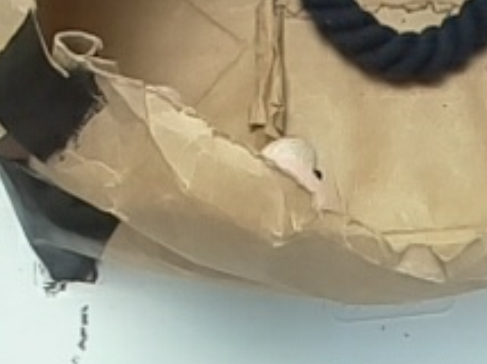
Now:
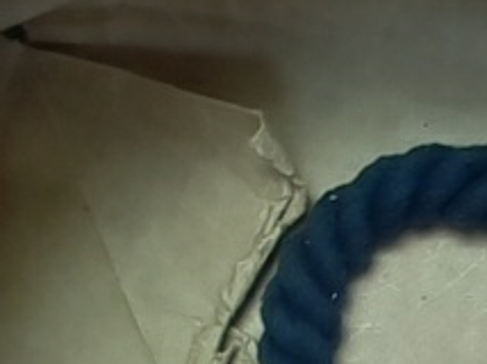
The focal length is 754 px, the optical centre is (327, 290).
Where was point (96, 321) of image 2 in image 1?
[187, 32]
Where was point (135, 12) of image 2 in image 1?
out of view
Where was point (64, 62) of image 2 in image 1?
out of view
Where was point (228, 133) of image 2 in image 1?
out of view
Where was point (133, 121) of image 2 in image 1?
out of view
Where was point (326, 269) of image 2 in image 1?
out of view
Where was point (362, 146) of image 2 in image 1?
out of view
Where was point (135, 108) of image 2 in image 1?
out of view
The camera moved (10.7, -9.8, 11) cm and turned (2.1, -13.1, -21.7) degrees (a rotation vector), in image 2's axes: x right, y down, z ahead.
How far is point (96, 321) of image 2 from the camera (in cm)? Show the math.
Same point in image 1: (187, 32)
Lens distortion: small
With the camera's turn undone = (187, 32) rotated by (-2.1, 13.1, 21.7) degrees = (456, 62)
Shift in x = 456 − 96 = 360 px
Pixels from centre = 456 − 327 = 129 px
Depth = (focal length × move right − pixels from centre × move ahead) ÷ shift = (754 × 10.7 − 129 × 11) ÷ 360 = (8067.8 − 1419) ÷ 360 = 6648.8 ÷ 360 = 18.5 cm
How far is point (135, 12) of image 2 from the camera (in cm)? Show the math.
Same point in image 1: out of view, so can't triangulate
Estimated depth ≈ 18.7 cm
